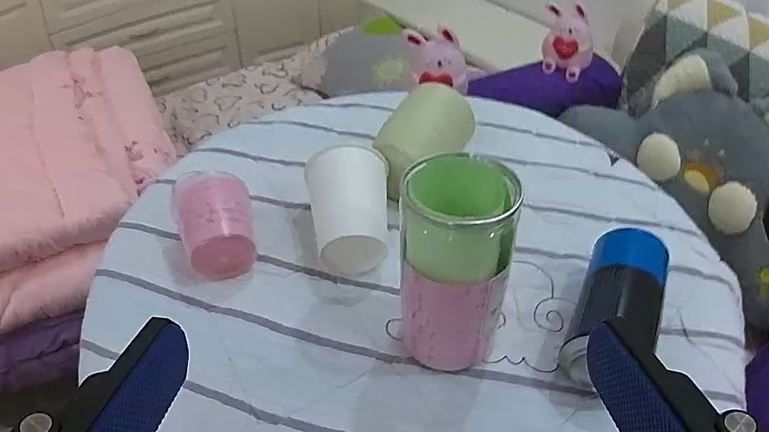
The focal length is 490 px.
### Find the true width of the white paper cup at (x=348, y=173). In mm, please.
58 millimeters.

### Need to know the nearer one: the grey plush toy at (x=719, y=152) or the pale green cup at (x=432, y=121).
The pale green cup.

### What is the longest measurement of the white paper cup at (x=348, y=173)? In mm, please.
105 millimeters.

